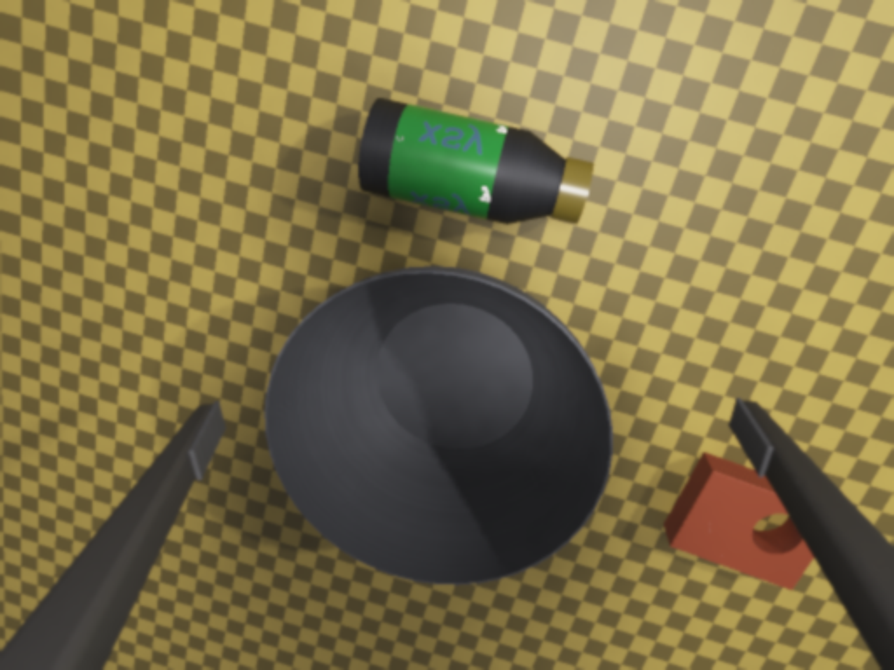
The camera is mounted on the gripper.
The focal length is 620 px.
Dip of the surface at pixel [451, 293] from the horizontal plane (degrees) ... 51 degrees
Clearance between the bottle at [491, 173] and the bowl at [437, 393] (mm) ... 28 millimetres
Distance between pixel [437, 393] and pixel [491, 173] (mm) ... 140 millimetres
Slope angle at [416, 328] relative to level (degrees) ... 0 degrees
